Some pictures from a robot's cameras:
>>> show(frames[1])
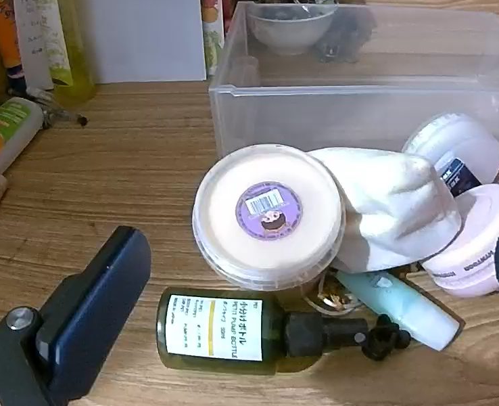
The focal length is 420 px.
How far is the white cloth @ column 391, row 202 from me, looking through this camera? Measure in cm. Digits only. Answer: 16.0
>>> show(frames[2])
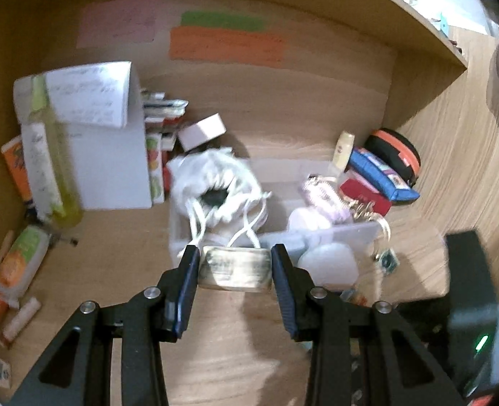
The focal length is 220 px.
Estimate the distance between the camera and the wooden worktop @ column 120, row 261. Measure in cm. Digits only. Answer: 22.5
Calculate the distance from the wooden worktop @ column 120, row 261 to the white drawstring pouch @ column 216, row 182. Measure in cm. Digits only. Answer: 15.5
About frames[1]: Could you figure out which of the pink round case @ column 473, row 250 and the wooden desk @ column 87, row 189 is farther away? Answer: wooden desk
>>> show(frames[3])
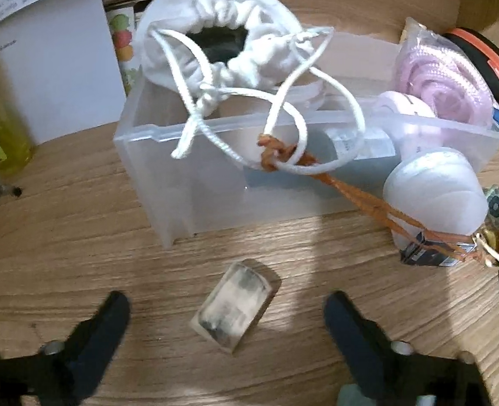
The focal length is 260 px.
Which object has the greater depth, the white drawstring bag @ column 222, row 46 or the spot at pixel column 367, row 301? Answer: spot at pixel column 367, row 301
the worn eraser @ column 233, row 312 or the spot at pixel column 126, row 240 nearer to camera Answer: worn eraser @ column 233, row 312
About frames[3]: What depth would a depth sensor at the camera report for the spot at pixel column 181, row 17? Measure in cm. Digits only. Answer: 8.1
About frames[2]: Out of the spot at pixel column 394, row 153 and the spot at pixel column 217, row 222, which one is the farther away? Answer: spot at pixel column 394, row 153
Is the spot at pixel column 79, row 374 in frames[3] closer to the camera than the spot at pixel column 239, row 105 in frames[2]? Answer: yes
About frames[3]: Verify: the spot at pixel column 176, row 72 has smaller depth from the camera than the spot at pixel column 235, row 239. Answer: yes
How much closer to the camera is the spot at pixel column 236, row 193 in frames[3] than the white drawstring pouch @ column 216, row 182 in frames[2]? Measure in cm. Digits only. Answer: 7.3
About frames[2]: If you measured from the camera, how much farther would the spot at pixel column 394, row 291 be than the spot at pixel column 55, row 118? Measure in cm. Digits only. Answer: 5.7
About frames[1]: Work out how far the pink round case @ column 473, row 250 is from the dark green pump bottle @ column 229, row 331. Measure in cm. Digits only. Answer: 11.5
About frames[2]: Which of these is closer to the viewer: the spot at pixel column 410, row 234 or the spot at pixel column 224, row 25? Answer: spot at pixel column 224, row 25
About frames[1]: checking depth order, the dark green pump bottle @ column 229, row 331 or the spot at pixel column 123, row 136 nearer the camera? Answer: dark green pump bottle @ column 229, row 331
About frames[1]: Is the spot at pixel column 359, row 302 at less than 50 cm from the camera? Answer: yes
